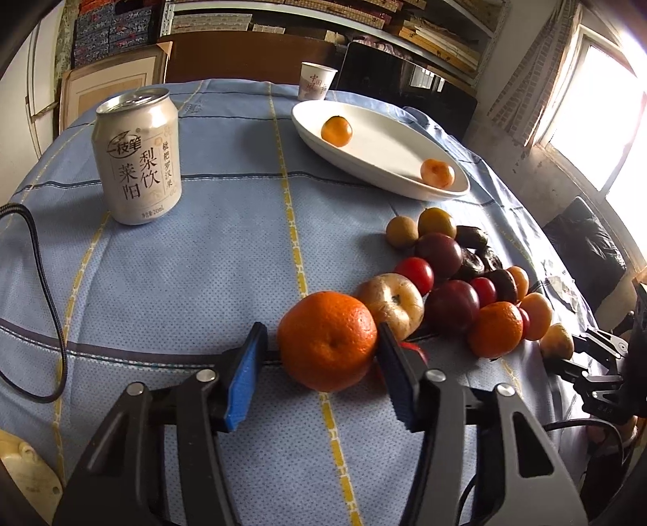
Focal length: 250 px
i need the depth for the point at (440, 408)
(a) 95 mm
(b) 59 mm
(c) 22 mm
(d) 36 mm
b
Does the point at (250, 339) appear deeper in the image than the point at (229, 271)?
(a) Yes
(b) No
b
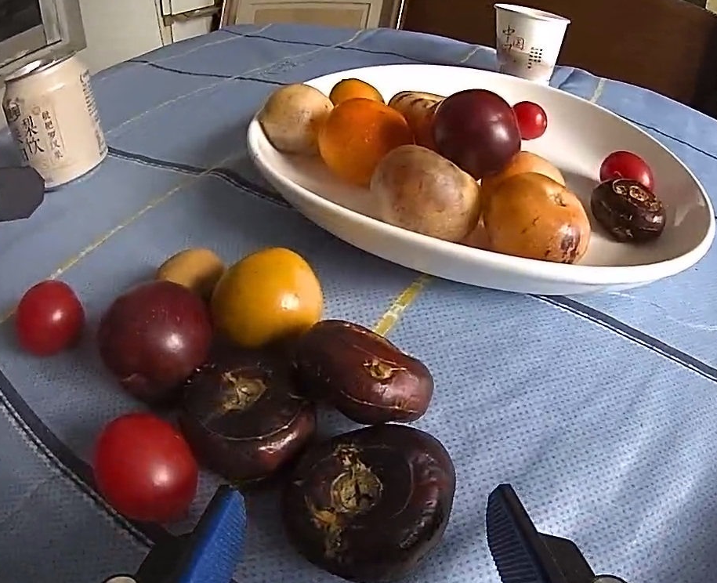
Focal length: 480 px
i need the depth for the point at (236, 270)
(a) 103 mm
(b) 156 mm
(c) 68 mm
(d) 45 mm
b
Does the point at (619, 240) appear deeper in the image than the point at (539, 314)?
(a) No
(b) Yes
b
